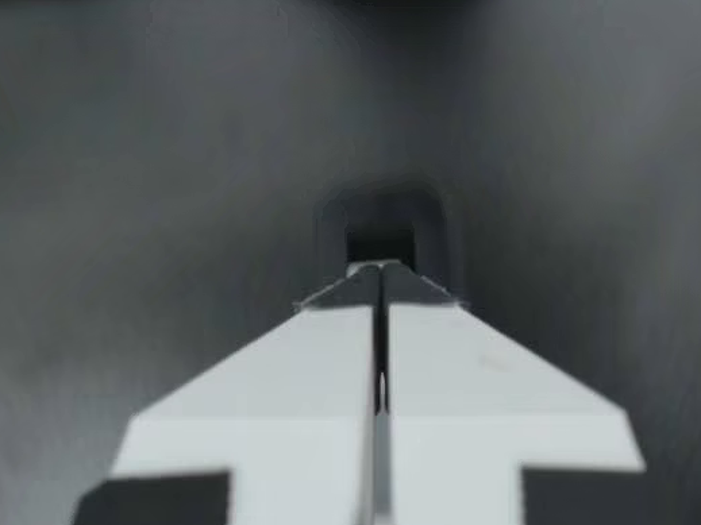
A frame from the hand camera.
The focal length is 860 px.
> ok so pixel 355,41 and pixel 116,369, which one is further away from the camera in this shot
Pixel 355,41
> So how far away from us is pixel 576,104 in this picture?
456 millimeters
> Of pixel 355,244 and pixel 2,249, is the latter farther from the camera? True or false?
True
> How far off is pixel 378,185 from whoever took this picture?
440 millimeters
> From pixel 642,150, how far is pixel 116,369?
278 millimeters
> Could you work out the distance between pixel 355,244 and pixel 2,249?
207 millimeters
